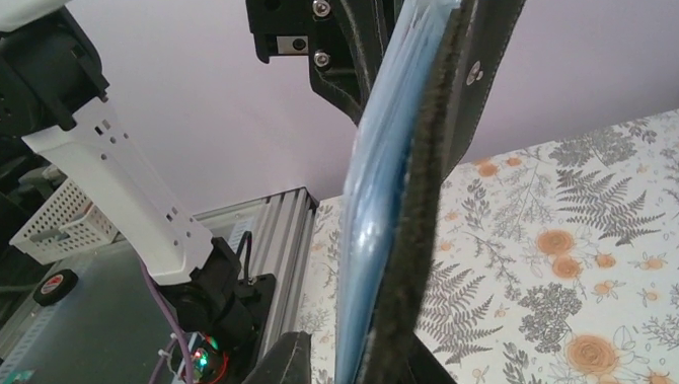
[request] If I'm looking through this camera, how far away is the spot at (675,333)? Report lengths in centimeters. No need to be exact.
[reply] 38 centimeters.
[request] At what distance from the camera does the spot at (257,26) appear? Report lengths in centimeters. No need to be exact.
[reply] 18 centimeters.
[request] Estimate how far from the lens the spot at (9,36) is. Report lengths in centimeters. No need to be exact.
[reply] 31 centimeters.
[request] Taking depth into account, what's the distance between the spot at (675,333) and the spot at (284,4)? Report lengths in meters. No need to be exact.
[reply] 0.43 meters.
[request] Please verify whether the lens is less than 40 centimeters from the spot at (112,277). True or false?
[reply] False.
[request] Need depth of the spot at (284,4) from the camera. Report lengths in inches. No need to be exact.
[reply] 7 inches.
